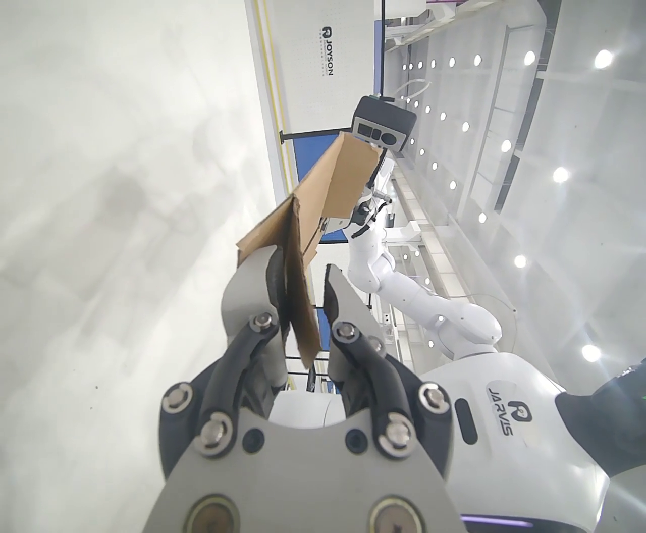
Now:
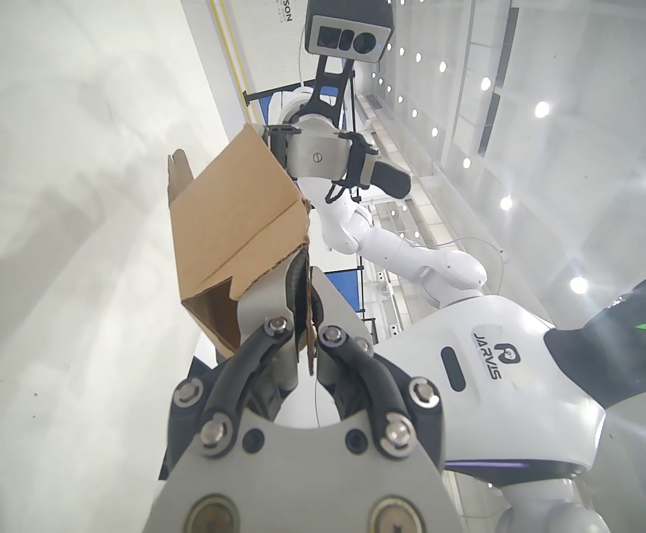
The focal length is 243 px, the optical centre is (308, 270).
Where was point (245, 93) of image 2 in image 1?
[281, 132]
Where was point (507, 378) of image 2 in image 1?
[518, 436]
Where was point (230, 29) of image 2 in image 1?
[276, 75]
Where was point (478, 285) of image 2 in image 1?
[492, 341]
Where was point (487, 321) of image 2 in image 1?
[502, 377]
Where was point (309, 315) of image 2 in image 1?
moved
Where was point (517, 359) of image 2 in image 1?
[528, 418]
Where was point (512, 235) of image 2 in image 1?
[525, 293]
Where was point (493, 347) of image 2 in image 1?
[507, 404]
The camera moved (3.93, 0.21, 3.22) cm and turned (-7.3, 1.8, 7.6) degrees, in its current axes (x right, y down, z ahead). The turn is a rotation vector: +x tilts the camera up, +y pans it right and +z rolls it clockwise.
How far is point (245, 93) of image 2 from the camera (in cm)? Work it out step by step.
In image 1: (281, 132)
Lens distortion: too large to triangulate
Estimated depth ≈ 250.9 cm
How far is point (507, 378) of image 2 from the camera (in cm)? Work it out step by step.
In image 1: (518, 436)
Lens distortion: too large to triangulate
Estimated depth ≈ 32.1 cm
